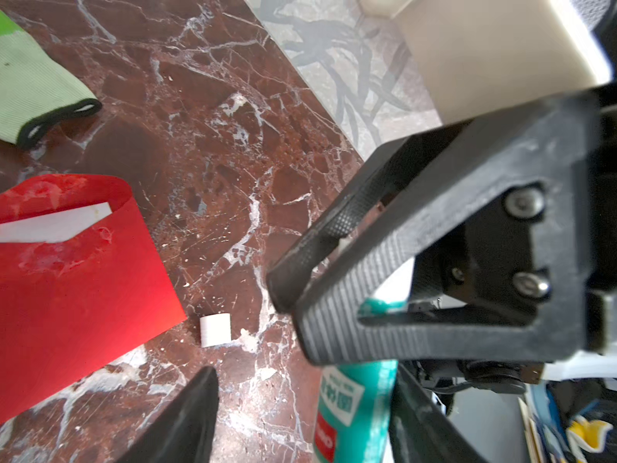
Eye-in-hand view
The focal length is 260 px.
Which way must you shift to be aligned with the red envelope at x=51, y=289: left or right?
Left, judging by the image.
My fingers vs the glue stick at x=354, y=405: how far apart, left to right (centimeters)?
Estimate: 1.6 centimeters right.
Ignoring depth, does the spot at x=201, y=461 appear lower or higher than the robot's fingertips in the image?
The spot at x=201, y=461 is lower in the image.
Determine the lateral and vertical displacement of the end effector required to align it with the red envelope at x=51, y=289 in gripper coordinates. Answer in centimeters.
The gripper should go 16.6 centimeters left and 2.3 centimeters down.
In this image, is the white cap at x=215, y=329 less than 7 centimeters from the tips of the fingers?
no
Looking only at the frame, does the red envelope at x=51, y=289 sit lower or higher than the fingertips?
In the frame, the red envelope at x=51, y=289 appears higher than the fingertips.
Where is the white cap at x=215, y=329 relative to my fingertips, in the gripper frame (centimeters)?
Using the gripper's own axes, the move from the fingertips to the white cap at x=215, y=329 is 7.0 centimeters left, 7.5 centimeters down and 9.4 centimeters forward.
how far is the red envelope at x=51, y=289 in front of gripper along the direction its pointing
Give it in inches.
Approximately 3.0 inches.
